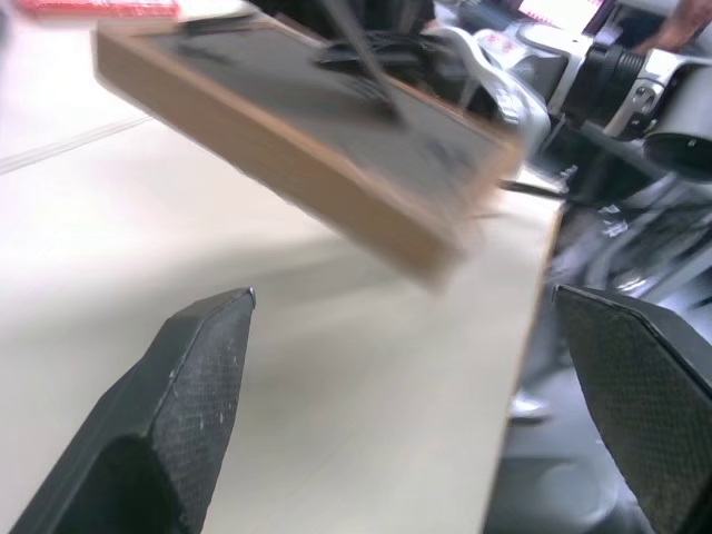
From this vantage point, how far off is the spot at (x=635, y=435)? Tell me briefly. The distance between the lens and the spot at (x=635, y=435) is 2.8 inches.
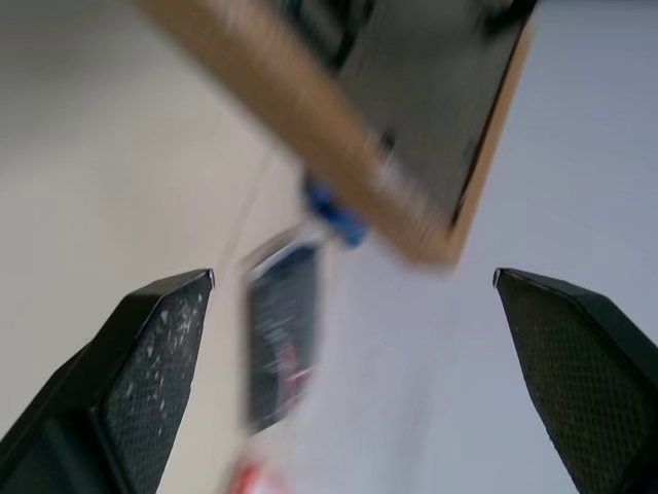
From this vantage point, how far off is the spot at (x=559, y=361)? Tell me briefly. The distance between the lens and the spot at (x=559, y=361) is 3.0 inches.
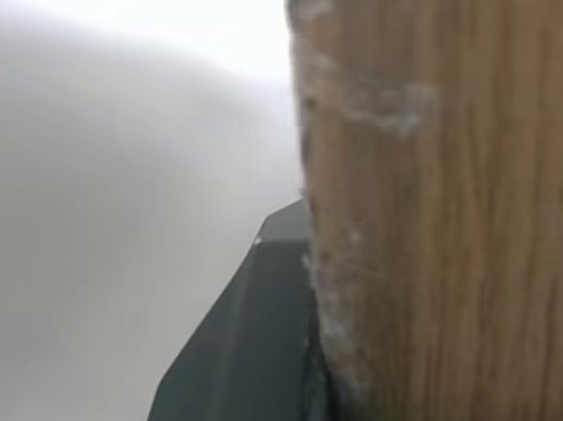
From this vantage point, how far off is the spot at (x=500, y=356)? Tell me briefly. The distance between the lens and the spot at (x=500, y=356) is 2.1 inches.
